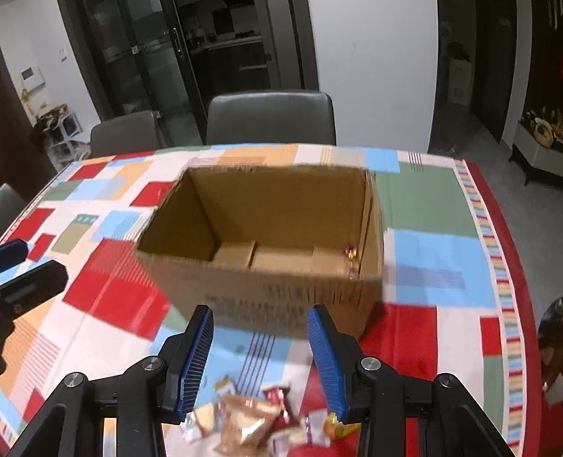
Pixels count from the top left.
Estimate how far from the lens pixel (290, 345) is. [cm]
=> 31.4 centimetres
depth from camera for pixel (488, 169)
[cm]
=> 169.3 centimetres
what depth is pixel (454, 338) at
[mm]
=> 283 millimetres
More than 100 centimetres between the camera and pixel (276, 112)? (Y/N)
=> N
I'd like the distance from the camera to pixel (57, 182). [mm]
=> 796 millimetres
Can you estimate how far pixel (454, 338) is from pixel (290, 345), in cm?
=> 21.7 centimetres
